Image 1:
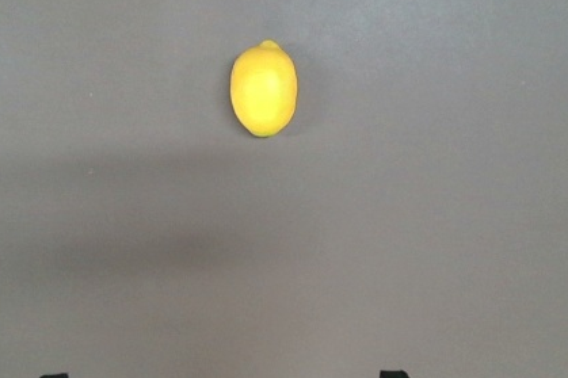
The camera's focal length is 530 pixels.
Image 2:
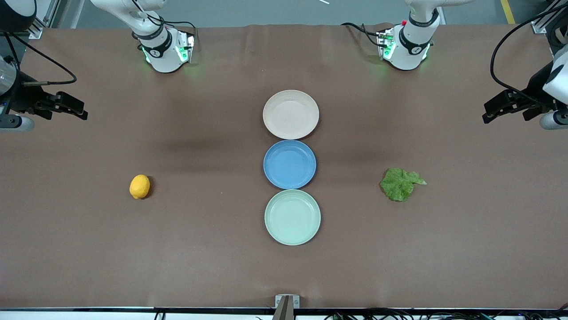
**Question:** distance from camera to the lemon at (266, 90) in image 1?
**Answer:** 48.4 centimeters.

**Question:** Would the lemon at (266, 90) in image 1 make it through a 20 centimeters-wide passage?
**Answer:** Yes.

